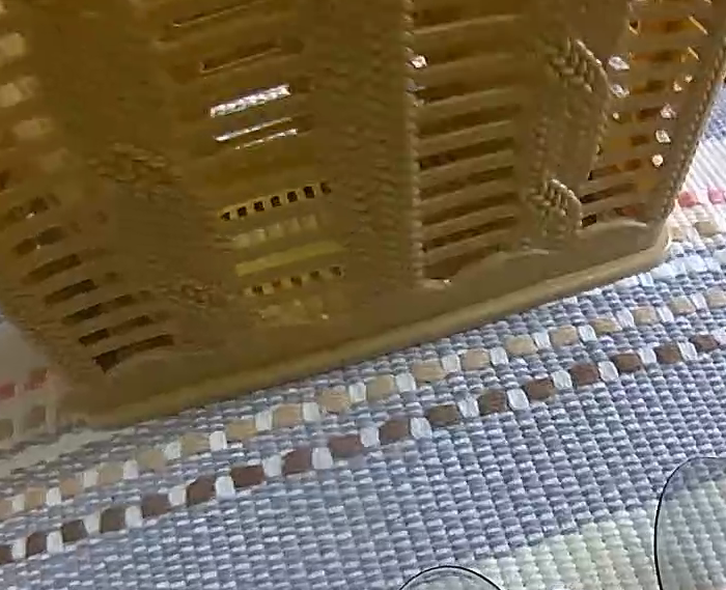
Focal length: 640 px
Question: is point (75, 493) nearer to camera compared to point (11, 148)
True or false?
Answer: False.

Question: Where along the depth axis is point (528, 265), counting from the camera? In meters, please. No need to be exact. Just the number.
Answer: 0.16

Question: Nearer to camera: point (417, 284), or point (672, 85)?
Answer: point (672, 85)

